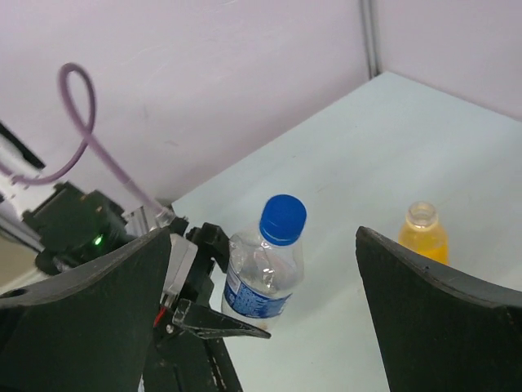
The yellow bottle at (423, 233) sits toward which compass direction, east or west, if this photo was taken with the camera level and looking south?
(a) east (b) west
b
From the camera's view, to catch the yellow bottle at (423, 233) before it topples sideways into the blue cap at (283, 218), put the support on its right or left side?
(a) left (b) right
a
